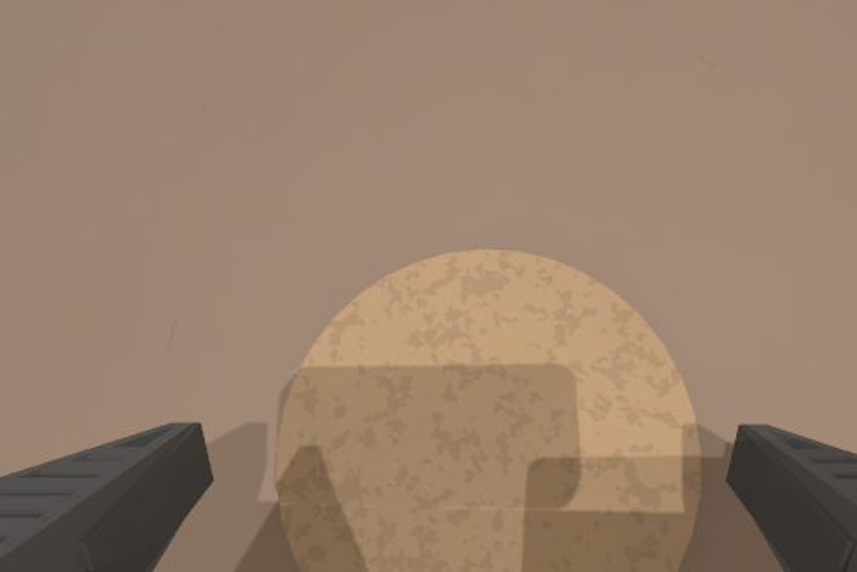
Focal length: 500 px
Is pixel 97,310 positioned less than 20 centimeters from the arm's fingertips?
1) No
2) Yes
Answer:
2) Yes
to point at the coaster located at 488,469 how must the gripper move in left right and up down
Answer:
0.4 centimeters right, then 1.8 centimeters down.
Would the hand remain short of the coaster following a 0.8 centimeters forward move along its axis?
1) No
2) Yes
Answer:
2) Yes
